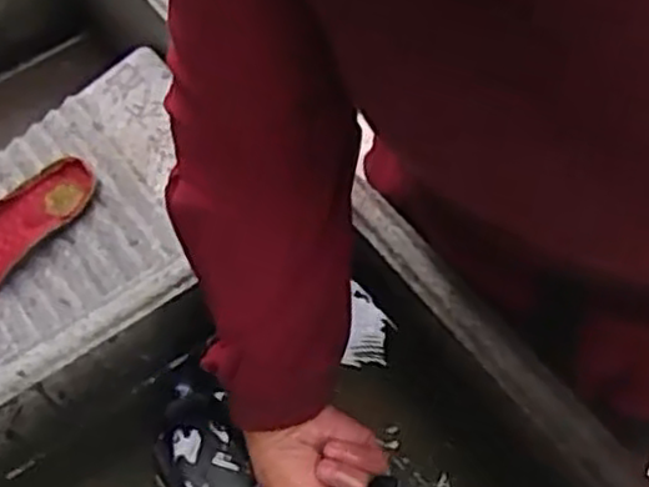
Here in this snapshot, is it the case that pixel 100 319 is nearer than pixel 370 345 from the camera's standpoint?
Yes

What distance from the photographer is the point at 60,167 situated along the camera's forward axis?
28.40 inches

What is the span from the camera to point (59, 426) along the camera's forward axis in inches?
23.19

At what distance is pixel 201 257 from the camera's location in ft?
1.58

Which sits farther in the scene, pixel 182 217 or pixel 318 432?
pixel 318 432

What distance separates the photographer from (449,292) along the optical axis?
1.820 feet

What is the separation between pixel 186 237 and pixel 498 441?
246 mm

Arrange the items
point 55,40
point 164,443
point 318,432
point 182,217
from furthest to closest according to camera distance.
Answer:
1. point 55,40
2. point 164,443
3. point 318,432
4. point 182,217

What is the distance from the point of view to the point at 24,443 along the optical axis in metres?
0.58

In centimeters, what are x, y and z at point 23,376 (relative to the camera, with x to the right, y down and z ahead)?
(-19.3, 8.6, 55.1)

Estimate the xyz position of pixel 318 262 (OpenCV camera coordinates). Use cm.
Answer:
(-0.3, 1.1, 47.5)

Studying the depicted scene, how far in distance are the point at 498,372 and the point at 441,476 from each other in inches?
3.43

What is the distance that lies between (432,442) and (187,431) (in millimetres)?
172

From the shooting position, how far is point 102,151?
730mm

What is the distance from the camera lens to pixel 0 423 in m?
0.56

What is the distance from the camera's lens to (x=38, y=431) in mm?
581

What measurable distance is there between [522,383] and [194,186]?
233mm

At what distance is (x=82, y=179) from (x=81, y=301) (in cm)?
10.6

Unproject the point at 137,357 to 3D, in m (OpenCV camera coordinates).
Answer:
(-0.130, 0.080, 0.594)

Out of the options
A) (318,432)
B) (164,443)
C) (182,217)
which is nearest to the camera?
(182,217)

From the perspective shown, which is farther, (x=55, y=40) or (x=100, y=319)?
(x=55, y=40)

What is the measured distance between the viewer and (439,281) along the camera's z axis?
1.841 feet

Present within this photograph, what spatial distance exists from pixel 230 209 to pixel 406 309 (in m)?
0.21
